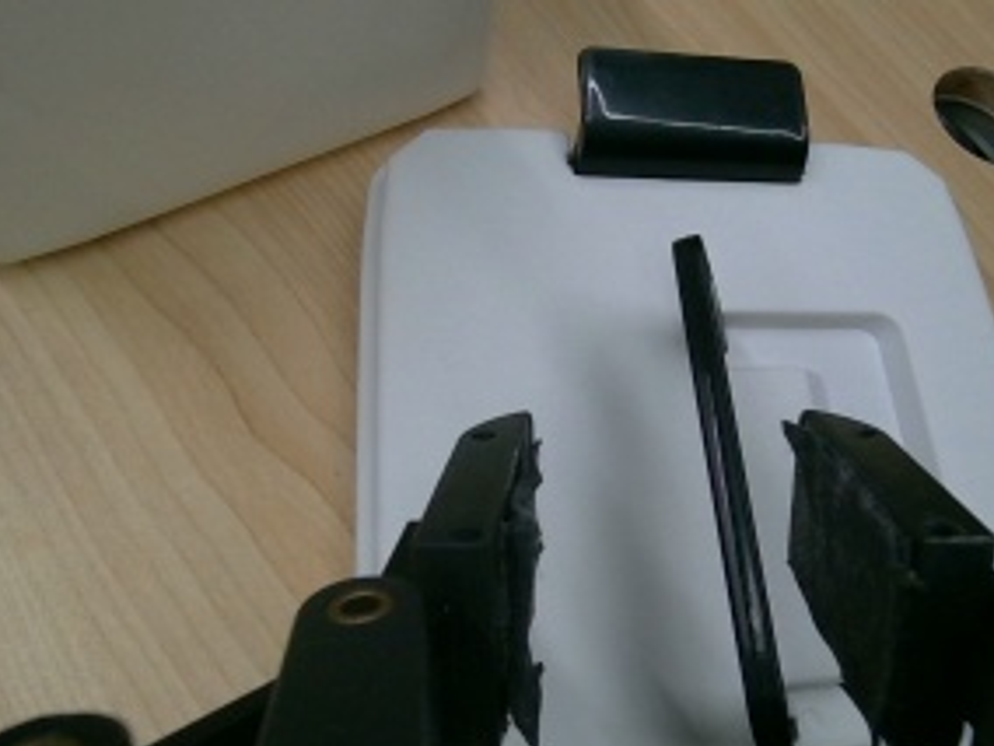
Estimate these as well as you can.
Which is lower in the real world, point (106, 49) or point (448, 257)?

point (448, 257)

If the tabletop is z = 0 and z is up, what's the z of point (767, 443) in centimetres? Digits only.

2.4

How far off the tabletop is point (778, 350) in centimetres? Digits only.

2.2

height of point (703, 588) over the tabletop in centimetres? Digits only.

2.8

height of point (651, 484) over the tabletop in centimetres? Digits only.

2.7

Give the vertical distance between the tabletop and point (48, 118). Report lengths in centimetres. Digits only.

4.6

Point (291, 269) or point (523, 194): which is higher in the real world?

point (523, 194)

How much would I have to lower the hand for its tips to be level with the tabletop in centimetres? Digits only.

9.1

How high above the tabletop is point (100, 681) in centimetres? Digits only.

0.0

